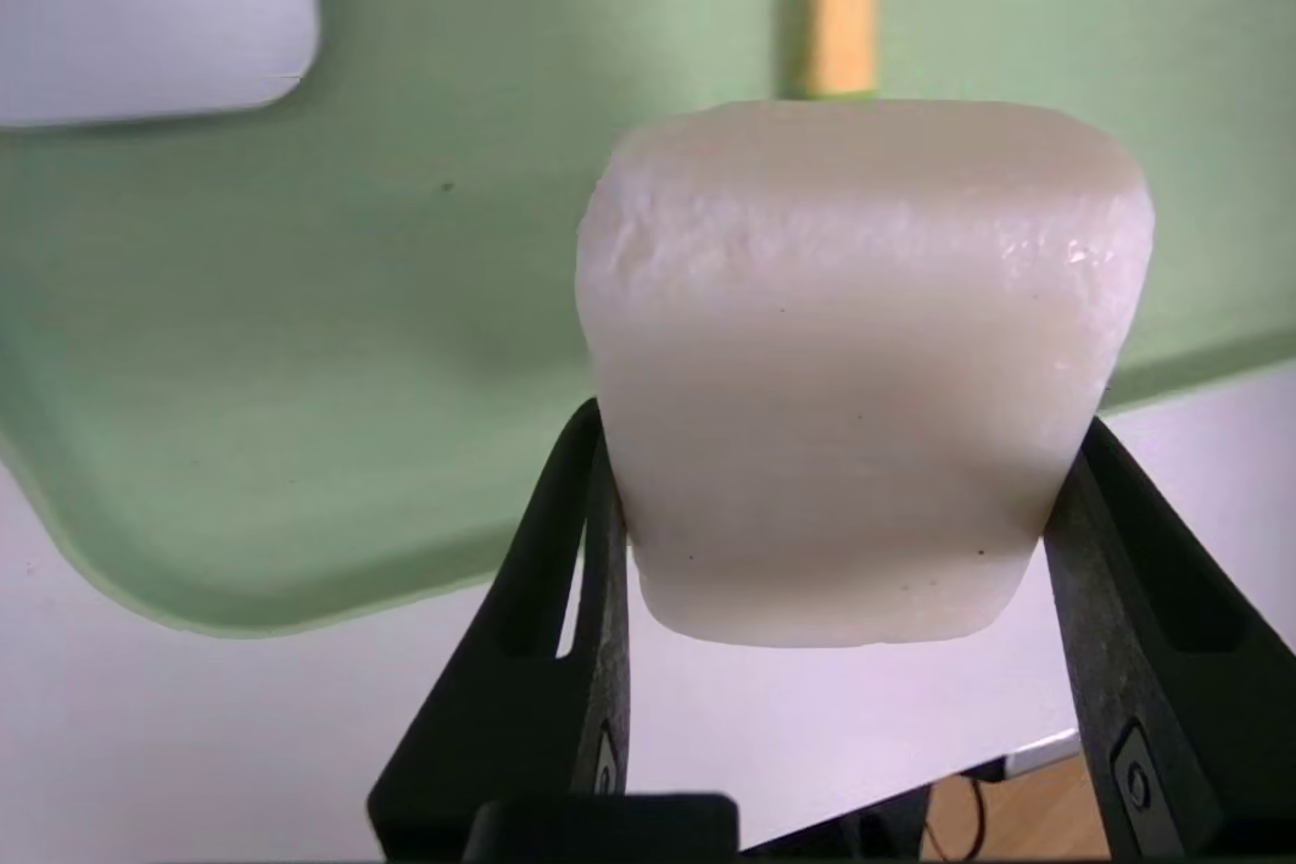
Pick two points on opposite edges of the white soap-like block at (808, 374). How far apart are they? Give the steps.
Actual size ≈ 5.8 cm
Opposite edges: (592, 374), (1111, 374)
Apparent size = 1111 − 592 = 519 px
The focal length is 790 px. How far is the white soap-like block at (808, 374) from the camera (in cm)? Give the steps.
Depth = focal length × actual size / apparent size = 790 × 5.8 / 519 = 8.8 cm
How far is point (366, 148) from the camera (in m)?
0.155
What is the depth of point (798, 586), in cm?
10.9
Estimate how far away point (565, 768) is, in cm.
6.5
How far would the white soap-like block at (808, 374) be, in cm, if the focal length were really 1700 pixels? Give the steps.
Depth = focal length × actual size / apparent size = 1700 × 5.8 / 519 = 19.0 cm
